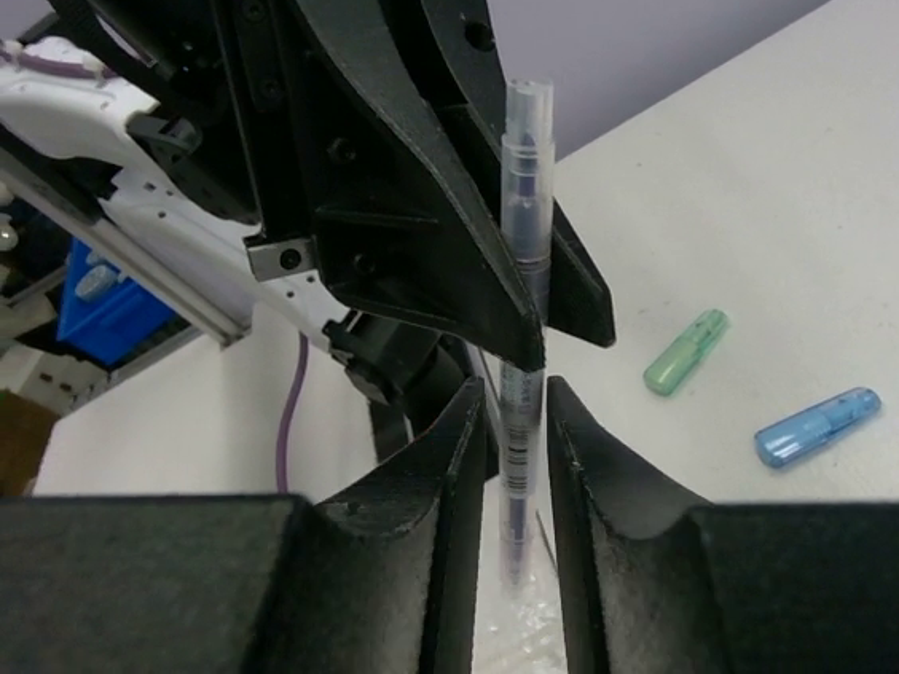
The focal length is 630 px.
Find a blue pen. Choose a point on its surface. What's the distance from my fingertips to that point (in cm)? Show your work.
Where the fingertips would meet: pixel (516, 377), depth ~ 14.9 cm
Blue pen: pixel (813, 427), depth ~ 41.5 cm
Ahead = object depth - fingertip depth = 41.5 - 14.9 = 26.6 cm
Right of the fingertips ~ 19.5 cm
Down from the fingertips ~ 6.6 cm
Total distance = sqrt(ahead**2 + right**2 + down**2) = sqrt(26.6**2 + 19.5**2 + 6.6**2) = 33.6 cm
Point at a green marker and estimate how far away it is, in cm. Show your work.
Position in the image: (698, 338)
Edges: (651, 389), (723, 313)
Size in the image = sqrt((723 - 651)**2 + (389 - 313)**2) = 105 px
Actual size ~ 8.6 cm
Distance = focal length * actual size / size in the image = 630 * 8.6 / 105 = 51.6 cm
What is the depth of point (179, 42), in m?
0.210
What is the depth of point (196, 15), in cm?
20.4
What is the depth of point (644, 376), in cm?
49.7
